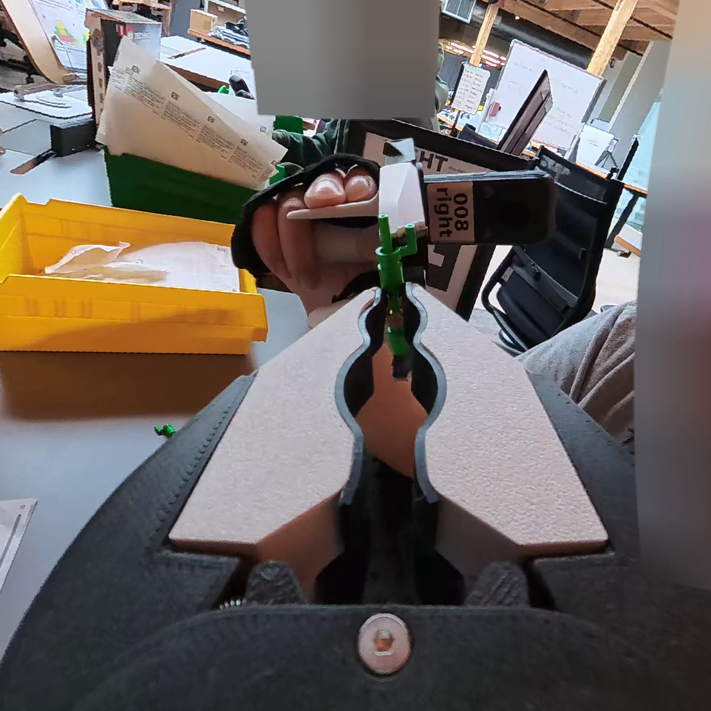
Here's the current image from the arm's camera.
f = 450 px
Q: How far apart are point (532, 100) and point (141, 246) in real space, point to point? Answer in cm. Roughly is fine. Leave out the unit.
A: 67
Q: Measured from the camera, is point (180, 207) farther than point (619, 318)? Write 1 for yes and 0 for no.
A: 1
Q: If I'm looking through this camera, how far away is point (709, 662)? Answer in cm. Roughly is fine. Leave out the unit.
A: 5
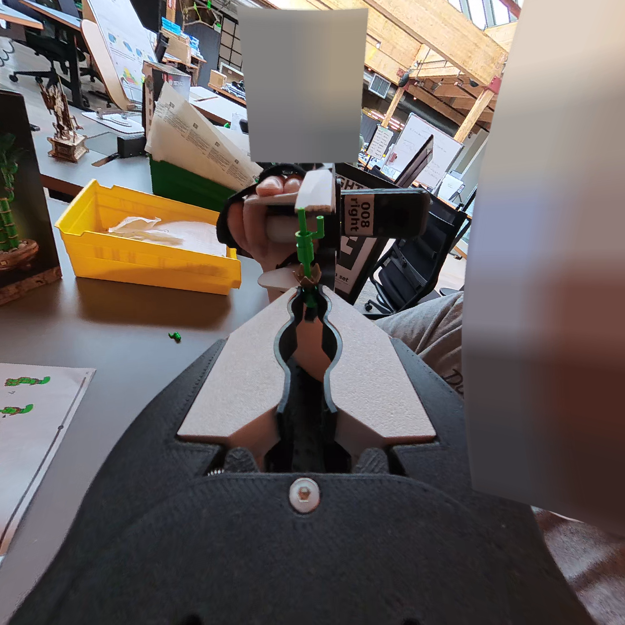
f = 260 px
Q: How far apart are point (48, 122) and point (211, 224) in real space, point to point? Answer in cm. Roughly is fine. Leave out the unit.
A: 80
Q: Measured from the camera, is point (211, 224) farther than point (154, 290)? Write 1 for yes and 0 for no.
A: 1
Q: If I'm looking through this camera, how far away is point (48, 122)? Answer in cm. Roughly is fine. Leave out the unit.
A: 87
